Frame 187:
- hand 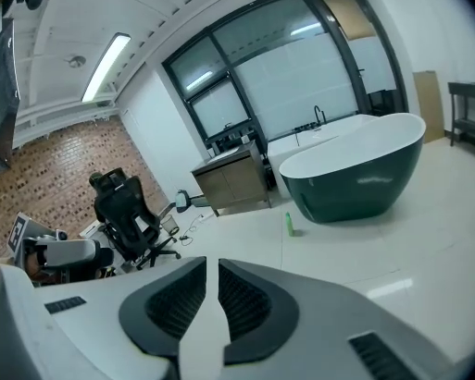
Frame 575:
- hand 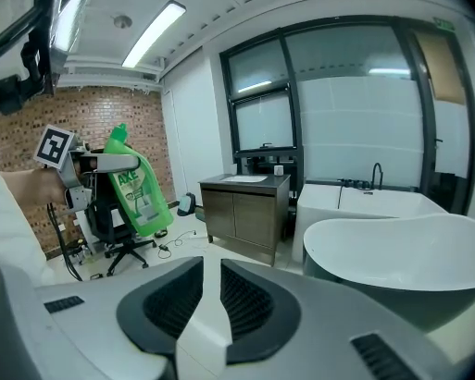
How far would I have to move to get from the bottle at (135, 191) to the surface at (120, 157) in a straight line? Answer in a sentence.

The bottle at (135, 191) and the surface at (120, 157) are 0.2 ft apart.

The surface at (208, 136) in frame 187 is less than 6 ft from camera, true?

no

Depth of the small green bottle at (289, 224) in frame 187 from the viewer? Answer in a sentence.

The distance from the camera to the small green bottle at (289, 224) in frame 187 is 3.6 ft.

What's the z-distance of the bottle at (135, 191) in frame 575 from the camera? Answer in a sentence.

The picture puts the bottle at (135, 191) in frame 575 at a depth of 0.7 ft.

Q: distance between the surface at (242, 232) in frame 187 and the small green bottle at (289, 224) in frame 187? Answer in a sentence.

The surface at (242, 232) in frame 187 and the small green bottle at (289, 224) in frame 187 sit about 1.8 ft from each other.

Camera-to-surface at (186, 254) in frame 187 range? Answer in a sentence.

By my estimate, the surface at (186, 254) in frame 187 is 4.7 ft from the camera.

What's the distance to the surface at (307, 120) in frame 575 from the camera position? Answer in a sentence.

The z-distance from the camera to the surface at (307, 120) in frame 575 is 5.0 ft.

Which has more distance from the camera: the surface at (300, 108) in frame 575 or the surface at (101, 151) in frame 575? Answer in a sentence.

Between the surface at (101, 151) in frame 575 and the surface at (300, 108) in frame 575, the more distant from the lens is the surface at (300, 108) in frame 575.

